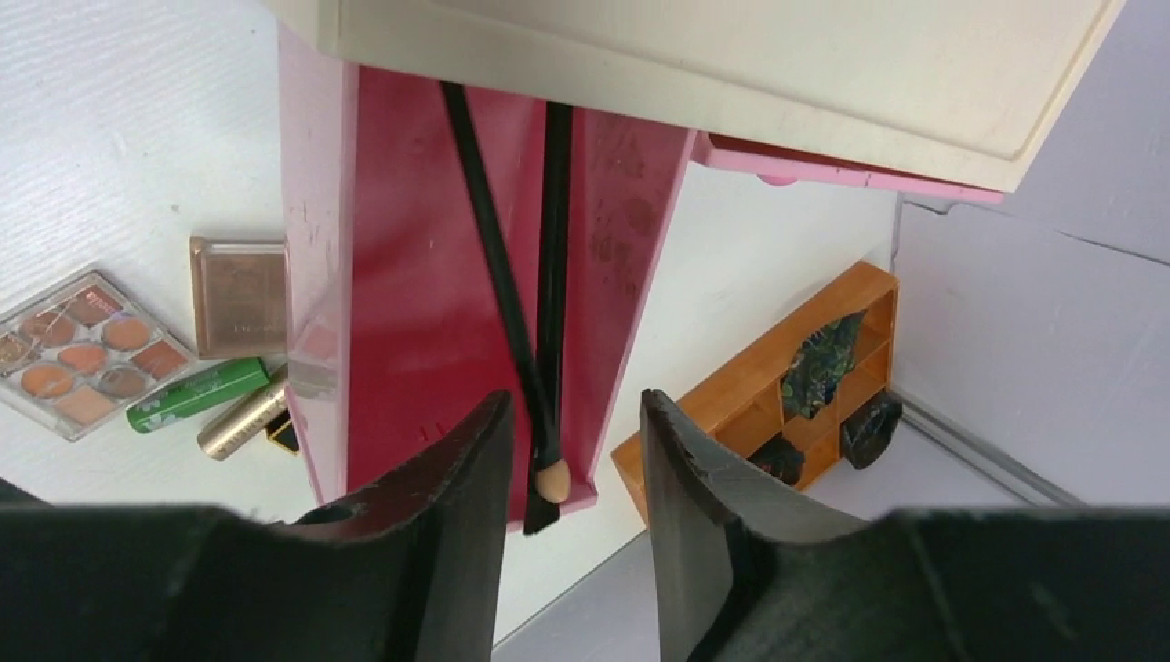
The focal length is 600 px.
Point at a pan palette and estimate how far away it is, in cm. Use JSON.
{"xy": [91, 352], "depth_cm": 29.3}
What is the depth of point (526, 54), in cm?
9.2
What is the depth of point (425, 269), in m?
0.187
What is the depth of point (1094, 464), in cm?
59.6
